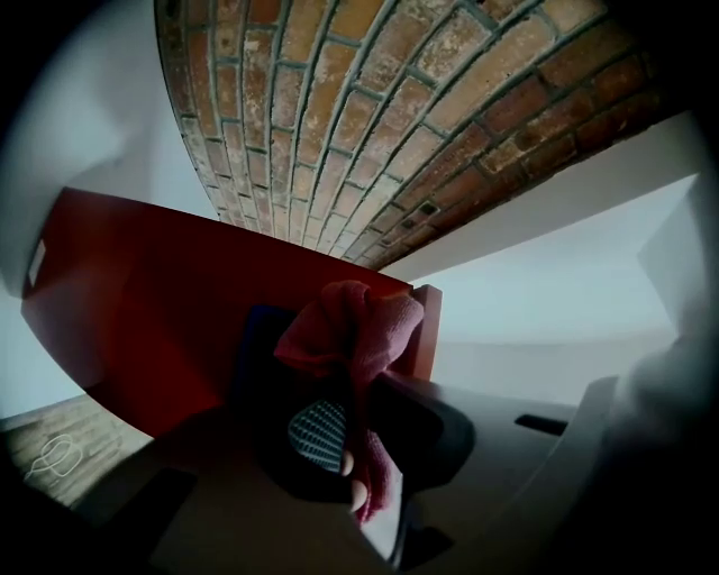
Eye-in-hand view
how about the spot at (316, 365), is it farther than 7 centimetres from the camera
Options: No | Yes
Yes
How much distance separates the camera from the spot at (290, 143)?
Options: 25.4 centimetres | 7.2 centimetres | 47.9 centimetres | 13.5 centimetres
25.4 centimetres
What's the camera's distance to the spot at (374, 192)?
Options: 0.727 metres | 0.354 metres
0.354 metres
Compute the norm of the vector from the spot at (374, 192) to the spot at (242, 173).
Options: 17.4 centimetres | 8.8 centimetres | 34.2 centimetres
34.2 centimetres
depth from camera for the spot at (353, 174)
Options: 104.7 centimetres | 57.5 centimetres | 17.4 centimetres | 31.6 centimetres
31.6 centimetres
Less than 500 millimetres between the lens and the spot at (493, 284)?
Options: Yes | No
Yes
